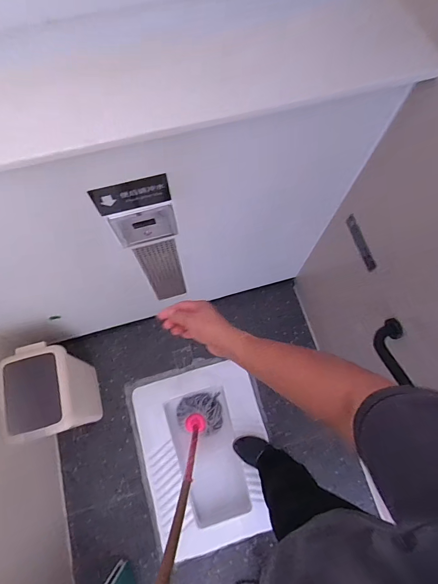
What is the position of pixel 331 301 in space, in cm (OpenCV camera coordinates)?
(36.8, 3.0, 112.5)

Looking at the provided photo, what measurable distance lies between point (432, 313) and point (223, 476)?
0.886m

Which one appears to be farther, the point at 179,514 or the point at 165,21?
the point at 179,514

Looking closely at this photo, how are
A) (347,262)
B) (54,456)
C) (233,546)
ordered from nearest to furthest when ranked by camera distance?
(347,262) < (233,546) < (54,456)

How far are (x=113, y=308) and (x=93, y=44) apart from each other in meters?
0.774

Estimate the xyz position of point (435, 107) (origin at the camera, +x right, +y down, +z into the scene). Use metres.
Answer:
(0.344, -0.293, 0.544)

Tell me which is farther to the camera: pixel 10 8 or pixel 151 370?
pixel 151 370

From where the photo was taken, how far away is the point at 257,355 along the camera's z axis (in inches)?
18.66

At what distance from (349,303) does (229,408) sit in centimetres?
59.4

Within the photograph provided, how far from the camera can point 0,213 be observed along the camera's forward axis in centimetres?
96.9

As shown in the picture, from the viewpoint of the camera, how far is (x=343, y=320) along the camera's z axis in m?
1.098

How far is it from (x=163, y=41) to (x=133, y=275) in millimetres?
686

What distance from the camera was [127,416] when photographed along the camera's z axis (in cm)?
125.6

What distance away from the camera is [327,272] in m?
1.103

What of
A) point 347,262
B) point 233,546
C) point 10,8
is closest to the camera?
point 10,8

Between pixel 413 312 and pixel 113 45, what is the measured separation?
0.814m

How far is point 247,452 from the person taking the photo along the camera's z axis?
1175mm

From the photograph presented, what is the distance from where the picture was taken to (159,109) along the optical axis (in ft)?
2.345

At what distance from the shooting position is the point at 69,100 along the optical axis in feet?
2.337

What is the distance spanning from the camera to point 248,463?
116.3 cm

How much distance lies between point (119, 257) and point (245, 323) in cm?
54.8

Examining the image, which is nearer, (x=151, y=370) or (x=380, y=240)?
(x=380, y=240)

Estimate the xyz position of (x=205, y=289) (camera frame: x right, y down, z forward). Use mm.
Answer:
(-54, -10, 1387)
